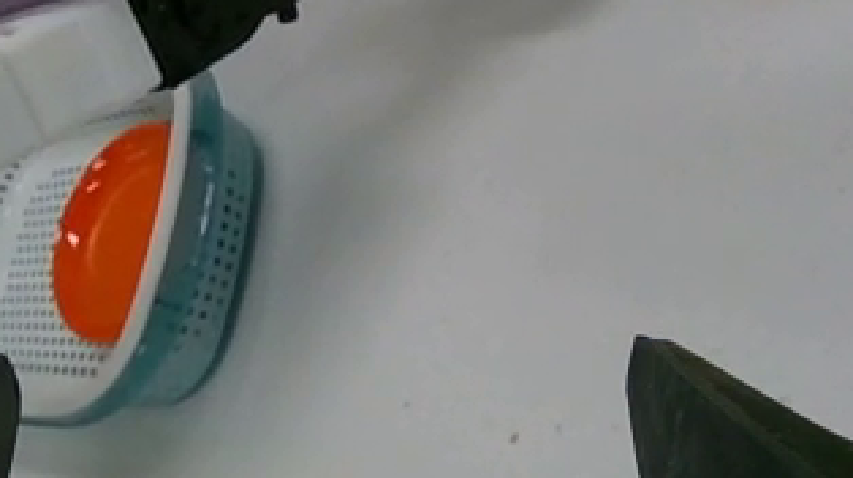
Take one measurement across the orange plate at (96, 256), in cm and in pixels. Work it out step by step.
Physical size ≈ 14.4 cm
Opposite edges: (76, 335), (132, 128)
Size in pixels = √((132 - 76)² + (335 - 128)²) = 214 px
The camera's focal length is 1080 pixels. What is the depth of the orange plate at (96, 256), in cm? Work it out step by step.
Distance from the camera = focal length · physical size / size in pixels = 1080 · 14.4 / 214 = 72.7 cm
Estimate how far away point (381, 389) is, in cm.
56.7
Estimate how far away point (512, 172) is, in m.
0.552
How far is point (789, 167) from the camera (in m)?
0.454
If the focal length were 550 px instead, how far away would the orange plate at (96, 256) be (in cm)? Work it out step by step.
Distance from the camera = focal length · physical size / size in pixels = 550 · 14.4 / 214 = 37.0 cm
